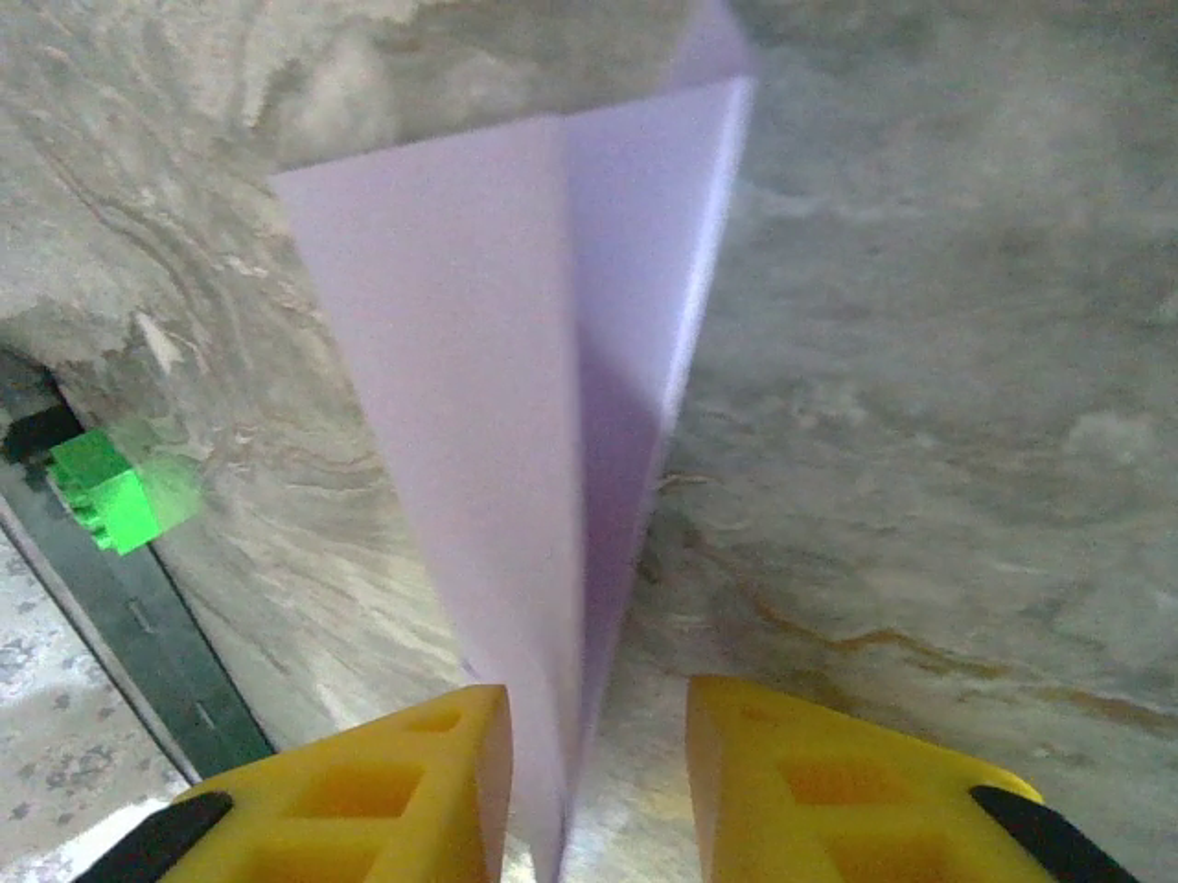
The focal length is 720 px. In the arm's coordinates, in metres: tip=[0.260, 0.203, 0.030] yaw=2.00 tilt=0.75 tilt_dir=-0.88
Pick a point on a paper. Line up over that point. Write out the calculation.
Paper: pixel (512, 275)
Where the gripper would land: (676, 635)
Gap right in the image ≈ -0.023 m
Gap up in the image ≈ 0.050 m
Image right, in the arm's axes = (cos(yaw), sin(yaw)) = (cos(2.00), sin(2.00)) = (-0.416, 0.909)
Image up, in the arm's axes = (-sin(yaw), cos(yaw)) = (-0.909, -0.416)
Move = gap right · image right + gap up · image up = -0.023 · (-0.416, 0.909) + 0.050 · (-0.909, -0.416) = (-0.036, -0.042) m
Target = tip + move = (0.260, 0.203) + (-0.036, -0.042) = (0.224, 0.161) m
Length of the move = √((-0.036)² + (-0.042)²) = 0.055 m
Already lined up (within 0.02 m)? 0.055 ≥ 0.02, so no
